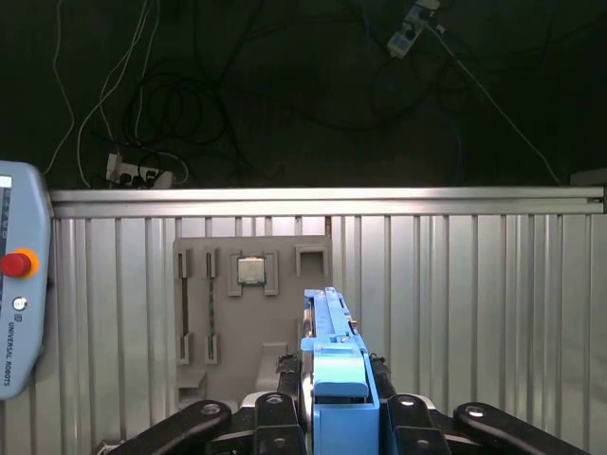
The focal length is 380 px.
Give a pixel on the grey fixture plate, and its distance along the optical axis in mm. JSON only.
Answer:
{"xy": [252, 303], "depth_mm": 489}

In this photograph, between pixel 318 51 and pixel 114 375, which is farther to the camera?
pixel 318 51

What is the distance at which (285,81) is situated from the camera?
4.308ft

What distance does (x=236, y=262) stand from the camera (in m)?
0.481

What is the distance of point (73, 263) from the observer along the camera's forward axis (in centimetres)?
49.3

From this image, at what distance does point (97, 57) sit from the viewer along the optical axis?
51.34 inches

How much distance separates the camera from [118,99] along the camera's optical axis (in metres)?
1.308

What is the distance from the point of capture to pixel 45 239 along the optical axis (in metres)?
0.458

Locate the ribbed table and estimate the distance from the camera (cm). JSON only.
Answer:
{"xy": [475, 313], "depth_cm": 50.9}

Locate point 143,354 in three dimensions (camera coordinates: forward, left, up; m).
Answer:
(0.499, 0.213, -0.164)

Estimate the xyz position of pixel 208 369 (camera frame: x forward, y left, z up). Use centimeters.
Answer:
(49.0, 12.5, -18.0)

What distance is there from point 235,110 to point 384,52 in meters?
0.564

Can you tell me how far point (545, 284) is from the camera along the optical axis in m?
0.512

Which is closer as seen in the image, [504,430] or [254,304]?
[504,430]

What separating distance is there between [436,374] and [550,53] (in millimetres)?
1375

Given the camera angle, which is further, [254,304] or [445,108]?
[445,108]

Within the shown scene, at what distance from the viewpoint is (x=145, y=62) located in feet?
4.282

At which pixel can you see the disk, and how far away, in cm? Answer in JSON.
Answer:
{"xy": [326, 327], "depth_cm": 16.2}

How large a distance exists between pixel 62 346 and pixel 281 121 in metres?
1.016

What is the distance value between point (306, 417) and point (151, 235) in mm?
428
